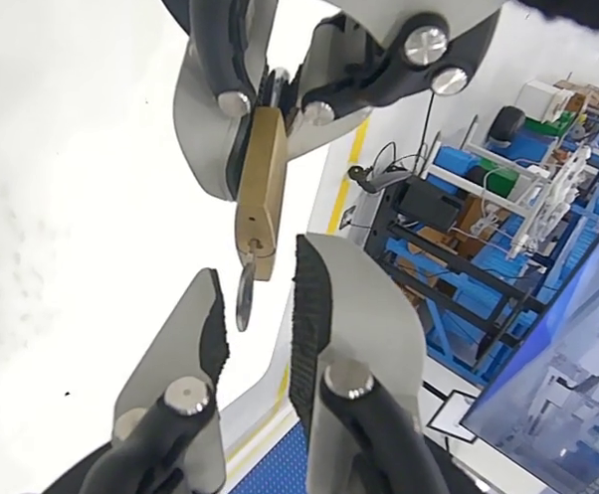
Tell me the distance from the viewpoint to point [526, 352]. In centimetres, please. It's about 221.9 centimetres away.
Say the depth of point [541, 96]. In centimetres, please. Somewhere near 463.2 centimetres.
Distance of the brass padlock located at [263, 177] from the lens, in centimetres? 13.0 centimetres.
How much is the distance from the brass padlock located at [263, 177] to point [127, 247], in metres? Approximately 0.238 metres.
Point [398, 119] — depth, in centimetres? Somewhere near 256.0 centimetres.
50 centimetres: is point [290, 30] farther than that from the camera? no
